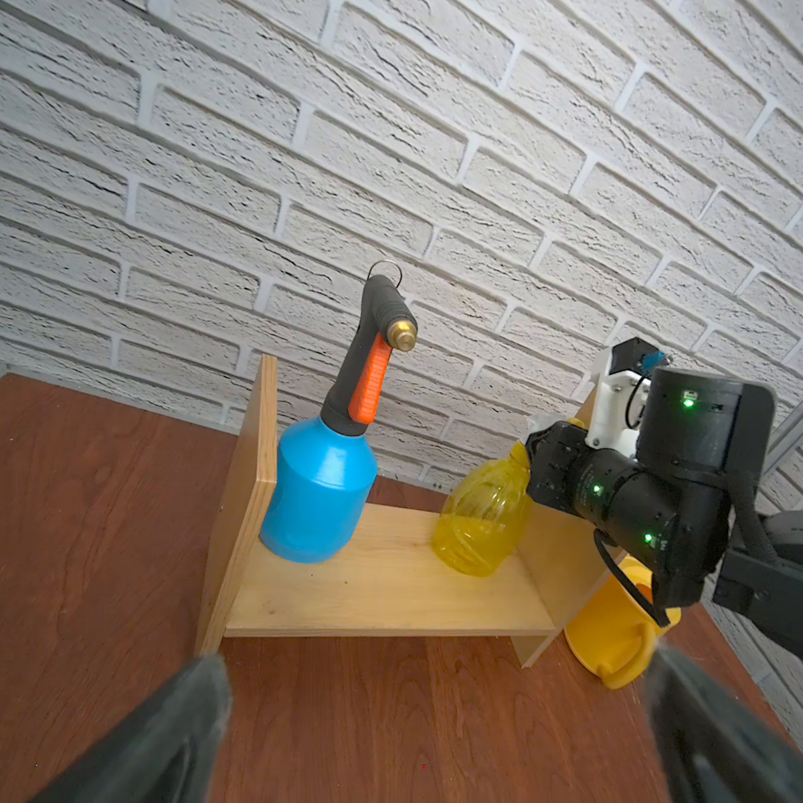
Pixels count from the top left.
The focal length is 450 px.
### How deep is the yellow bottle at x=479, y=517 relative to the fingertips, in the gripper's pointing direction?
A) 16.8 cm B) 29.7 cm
B)

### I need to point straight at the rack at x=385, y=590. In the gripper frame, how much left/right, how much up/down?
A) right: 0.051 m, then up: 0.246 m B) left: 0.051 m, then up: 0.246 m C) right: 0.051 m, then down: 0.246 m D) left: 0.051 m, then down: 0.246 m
D)

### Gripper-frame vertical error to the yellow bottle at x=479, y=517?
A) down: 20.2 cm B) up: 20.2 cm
A)

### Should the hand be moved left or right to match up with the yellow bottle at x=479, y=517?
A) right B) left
A)

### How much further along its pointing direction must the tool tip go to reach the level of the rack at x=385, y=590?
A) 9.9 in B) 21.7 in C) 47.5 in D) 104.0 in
A)

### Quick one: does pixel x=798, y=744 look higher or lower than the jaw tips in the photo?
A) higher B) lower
B)

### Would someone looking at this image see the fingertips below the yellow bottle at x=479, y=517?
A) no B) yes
B)

